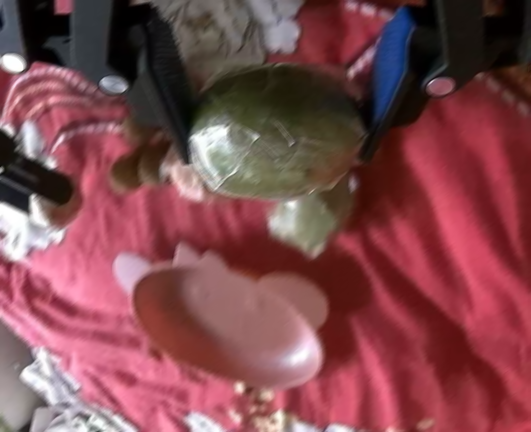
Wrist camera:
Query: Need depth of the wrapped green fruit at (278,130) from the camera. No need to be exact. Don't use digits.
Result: ninety-three millimetres
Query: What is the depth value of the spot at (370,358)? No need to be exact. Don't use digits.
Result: two hundred thirty millimetres
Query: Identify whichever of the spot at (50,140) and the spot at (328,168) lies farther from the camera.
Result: the spot at (50,140)
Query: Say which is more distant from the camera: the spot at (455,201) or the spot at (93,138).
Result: the spot at (93,138)
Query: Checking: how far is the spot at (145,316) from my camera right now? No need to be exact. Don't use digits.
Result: two hundred eighty-one millimetres
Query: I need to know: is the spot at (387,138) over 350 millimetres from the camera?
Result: no
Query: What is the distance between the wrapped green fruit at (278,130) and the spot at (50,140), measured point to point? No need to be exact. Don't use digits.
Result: two hundred thirty millimetres
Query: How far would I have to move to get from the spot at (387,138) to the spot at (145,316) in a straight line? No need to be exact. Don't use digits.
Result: two hundred thirty-three millimetres
